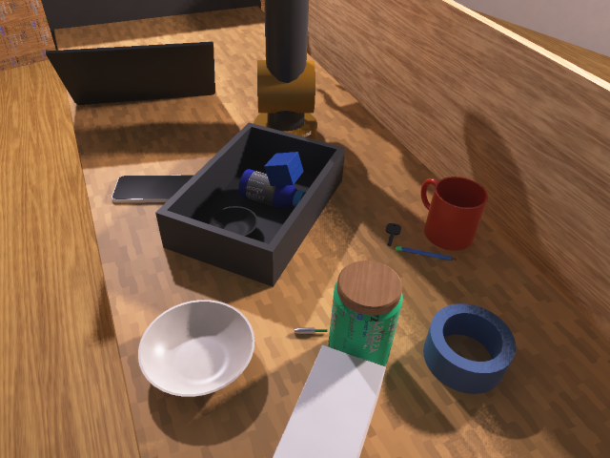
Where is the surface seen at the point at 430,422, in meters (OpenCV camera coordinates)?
(0.153, 0.235, 0.615)

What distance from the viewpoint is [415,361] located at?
678 mm

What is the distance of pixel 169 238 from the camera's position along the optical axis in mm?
800

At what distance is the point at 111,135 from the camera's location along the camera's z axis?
41.99 inches

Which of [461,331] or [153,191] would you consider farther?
[153,191]

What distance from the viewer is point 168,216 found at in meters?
0.768

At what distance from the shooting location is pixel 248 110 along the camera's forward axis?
3.824 ft

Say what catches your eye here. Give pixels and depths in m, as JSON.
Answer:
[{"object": "phone", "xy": [147, 188], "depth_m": 0.924}, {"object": "bowl", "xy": [196, 348], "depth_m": 0.677}, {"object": "jar", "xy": [365, 311], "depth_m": 0.566}]

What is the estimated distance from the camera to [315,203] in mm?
851

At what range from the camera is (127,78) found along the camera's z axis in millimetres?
1089

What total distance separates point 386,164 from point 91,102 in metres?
0.688

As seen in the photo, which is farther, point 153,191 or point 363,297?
point 153,191

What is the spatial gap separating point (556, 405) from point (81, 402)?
4.337ft

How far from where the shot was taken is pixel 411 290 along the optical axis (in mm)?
771

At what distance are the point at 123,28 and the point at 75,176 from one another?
100.1 centimetres

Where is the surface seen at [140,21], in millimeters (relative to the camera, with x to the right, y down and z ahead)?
(-505, -637, 1550)

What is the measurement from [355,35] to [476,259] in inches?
31.35
